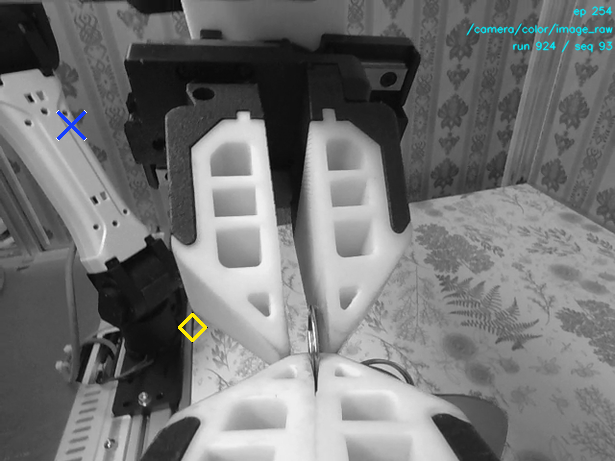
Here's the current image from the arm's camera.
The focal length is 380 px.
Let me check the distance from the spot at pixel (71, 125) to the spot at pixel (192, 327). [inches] 11.3
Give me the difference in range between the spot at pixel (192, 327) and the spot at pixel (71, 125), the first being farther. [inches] 5.8
